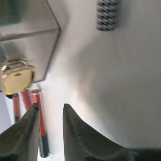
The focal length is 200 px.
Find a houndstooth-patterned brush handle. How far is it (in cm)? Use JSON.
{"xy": [109, 1], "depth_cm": 9.2}
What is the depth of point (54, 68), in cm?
19.0
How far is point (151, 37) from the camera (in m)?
0.081
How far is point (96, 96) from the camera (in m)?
0.132
